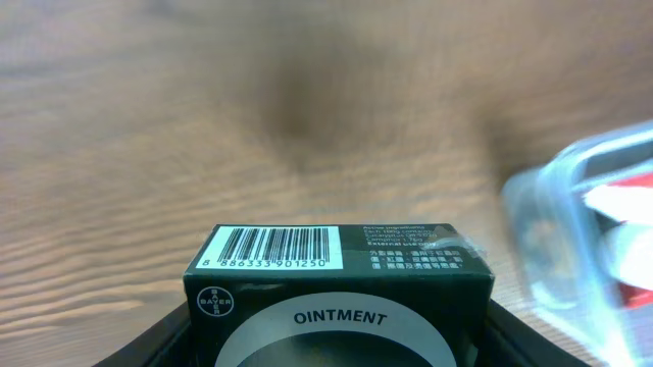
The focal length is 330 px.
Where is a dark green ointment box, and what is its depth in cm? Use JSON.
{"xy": [339, 296], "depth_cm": 6.5}
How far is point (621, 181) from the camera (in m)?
0.23
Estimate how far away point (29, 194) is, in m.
0.29
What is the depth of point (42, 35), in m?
0.31
